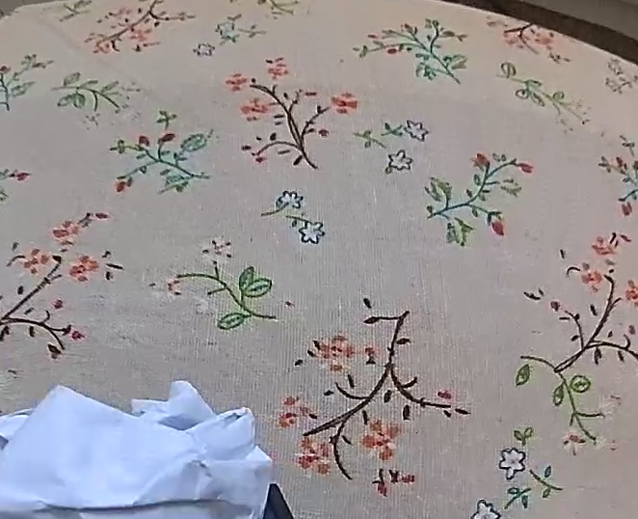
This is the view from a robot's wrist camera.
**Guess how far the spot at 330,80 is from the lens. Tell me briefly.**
I'd estimate 24.1cm.

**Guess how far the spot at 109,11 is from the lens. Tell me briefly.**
I'd estimate 28.9cm.

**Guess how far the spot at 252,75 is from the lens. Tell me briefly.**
I'd estimate 24.3cm.

